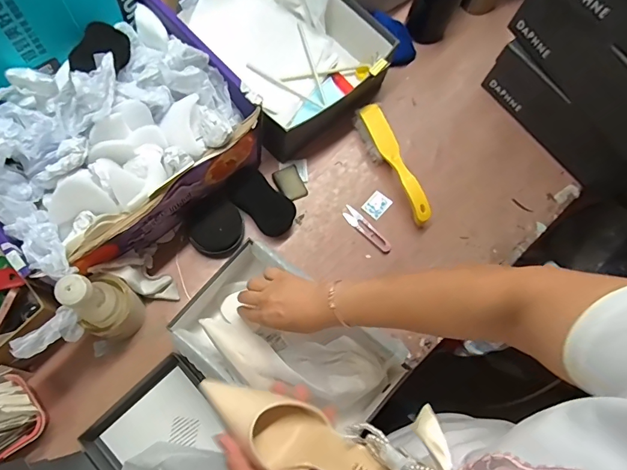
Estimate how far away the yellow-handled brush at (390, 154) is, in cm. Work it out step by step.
Edges: (362, 108), (427, 222)
Actual size across the view: about 22.5 cm
Size in the image = sqrt((427 - 362)^2 + (222 - 108)^2) = 131 px
Focal length: about 410 px
Depth = focal length * actual size / size in the image = 410 * 22.5 / 131 = 70.4 cm
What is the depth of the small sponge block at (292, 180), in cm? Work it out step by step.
Edges: (281, 168), (297, 199)
Actual size across the view: about 6.3 cm
Size in the image = sqrt((297 - 281)^2 + (199 - 168)^2) = 35 px
Depth = focal length * actual size / size in the image = 410 * 6.3 / 35 = 73.8 cm
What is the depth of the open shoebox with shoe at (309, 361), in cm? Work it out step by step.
Edges: (201, 289), (373, 411)
Actual size across the view: about 30.7 cm
Size in the image = sqrt((373 - 201)^2 + (411 - 289)^2) = 211 px
Depth = focal length * actual size / size in the image = 410 * 30.7 / 211 = 59.7 cm
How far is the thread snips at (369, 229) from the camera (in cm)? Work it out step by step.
Edges: (345, 209), (389, 252)
Actual size across the view: about 10.5 cm
Size in the image = sqrt((389 - 345)^2 + (252 - 209)^2) = 62 px
Depth = focal length * actual size / size in the image = 410 * 10.5 / 62 = 69.4 cm
